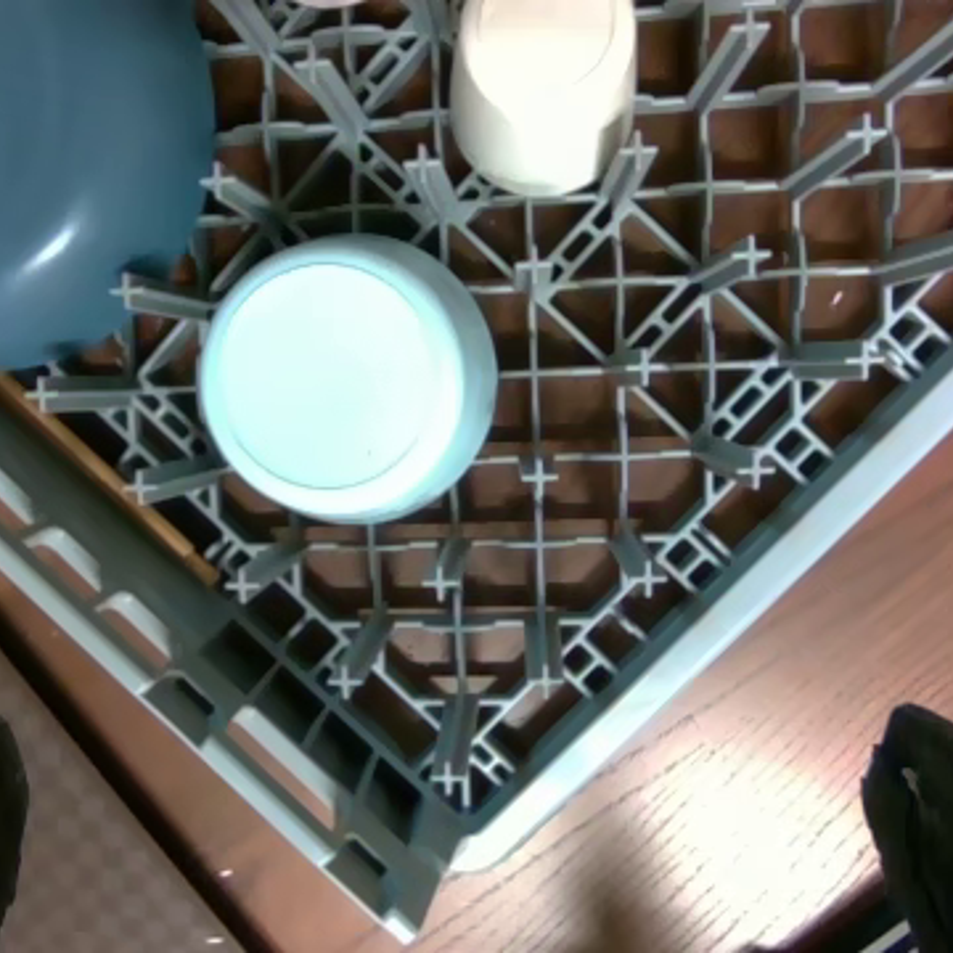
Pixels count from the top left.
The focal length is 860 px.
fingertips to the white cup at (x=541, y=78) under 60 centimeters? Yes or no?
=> Yes.
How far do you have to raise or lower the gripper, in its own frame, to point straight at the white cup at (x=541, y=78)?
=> Up: 7.2 centimeters.
